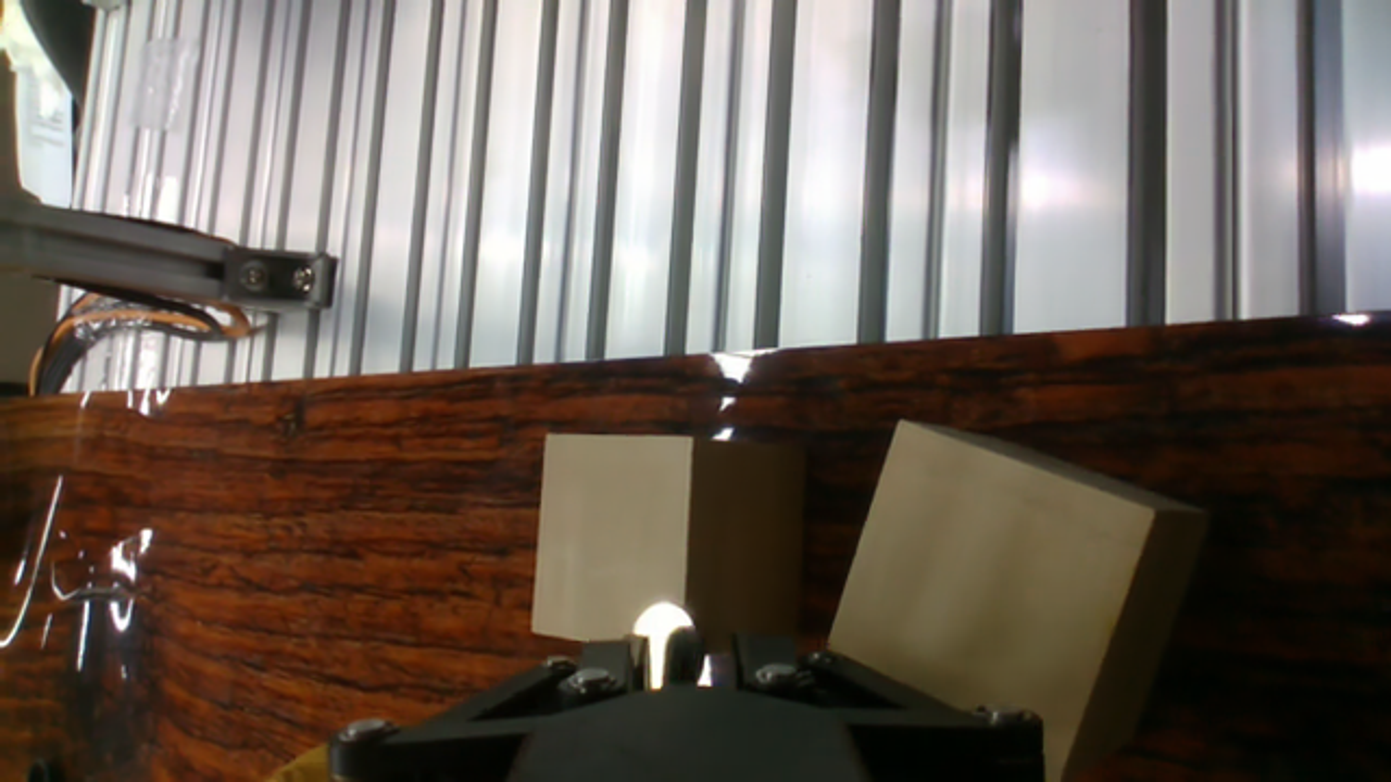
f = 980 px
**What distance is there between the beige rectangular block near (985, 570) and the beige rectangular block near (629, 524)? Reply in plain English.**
Approximately 104 mm.

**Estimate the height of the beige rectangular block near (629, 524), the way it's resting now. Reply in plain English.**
Its top is 60 mm up.

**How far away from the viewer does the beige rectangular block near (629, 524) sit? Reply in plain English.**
About 277 mm.

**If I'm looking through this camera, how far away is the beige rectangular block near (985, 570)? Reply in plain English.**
Close to 214 mm.

